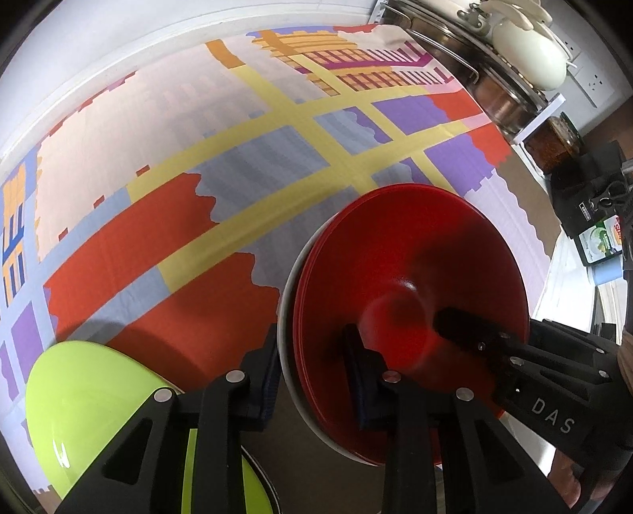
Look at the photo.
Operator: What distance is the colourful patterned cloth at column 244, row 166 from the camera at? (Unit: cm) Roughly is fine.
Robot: Approximately 18 centimeters
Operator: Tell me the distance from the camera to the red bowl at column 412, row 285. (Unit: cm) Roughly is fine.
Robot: Approximately 14 centimeters
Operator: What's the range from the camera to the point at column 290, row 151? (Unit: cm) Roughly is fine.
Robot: Approximately 19 centimeters
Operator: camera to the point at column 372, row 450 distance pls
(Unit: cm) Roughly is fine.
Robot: Approximately 8 centimeters
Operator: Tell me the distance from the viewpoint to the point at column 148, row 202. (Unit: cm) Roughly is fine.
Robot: Approximately 15 centimeters
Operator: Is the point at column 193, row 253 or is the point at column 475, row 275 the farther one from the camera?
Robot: The point at column 193, row 253
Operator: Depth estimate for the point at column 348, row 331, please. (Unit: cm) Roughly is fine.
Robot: Approximately 11 centimeters
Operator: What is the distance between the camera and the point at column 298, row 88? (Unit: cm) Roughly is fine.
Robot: Approximately 22 centimeters
